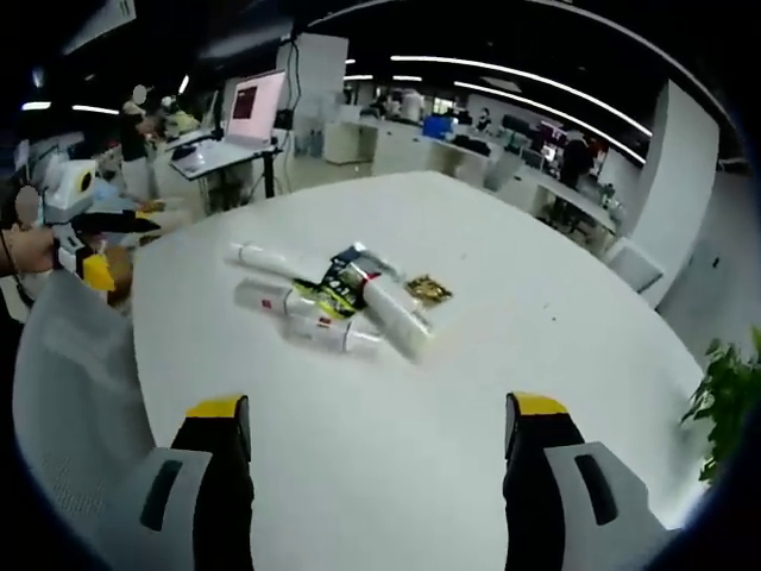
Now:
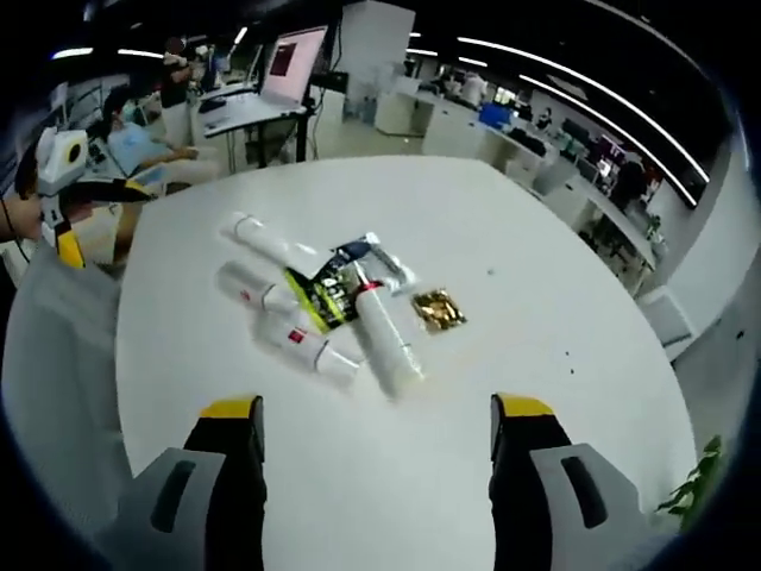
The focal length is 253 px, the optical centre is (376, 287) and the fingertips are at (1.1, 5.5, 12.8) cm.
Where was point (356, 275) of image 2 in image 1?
[356, 273]
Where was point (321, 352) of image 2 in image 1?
[346, 336]
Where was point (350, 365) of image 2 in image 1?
[372, 341]
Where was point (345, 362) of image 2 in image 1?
[368, 338]
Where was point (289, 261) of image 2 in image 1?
[296, 272]
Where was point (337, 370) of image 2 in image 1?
[363, 346]
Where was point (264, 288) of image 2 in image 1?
[284, 293]
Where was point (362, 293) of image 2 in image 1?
[366, 285]
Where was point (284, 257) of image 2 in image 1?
[291, 270]
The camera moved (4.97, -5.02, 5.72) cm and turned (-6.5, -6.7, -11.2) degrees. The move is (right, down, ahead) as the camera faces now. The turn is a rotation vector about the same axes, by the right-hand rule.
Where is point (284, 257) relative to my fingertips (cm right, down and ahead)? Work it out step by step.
Same point in image 1: (291, 270)
Lens distortion: small
Without the rotation = (291, 270) rotated by (6.5, 6.7, 11.2) degrees = (329, 229)
Parallax in x = 329 - 284 = 45 px
Pixels from centre = 329 - 376 = -47 px
Depth = (focal length × move right - pixels from centre × move ahead) / parallax = (253 × 4.97 - (-47) × 5.72) / 45 = (1257.41 - (-268.84)) / 45 = 1526.25 / 45 = 33.9 cm
Right of the camera ≈ -13.0 cm
Down from the camera ≈ -4.2 cm
From the fingertips = (right, down, depth) - fingertips = (-13.0, -4.2, 33.9) - (1.1, 5.5, 12.8) = (-14.1, -9.7, 21.1) cm
Between the fingers? no
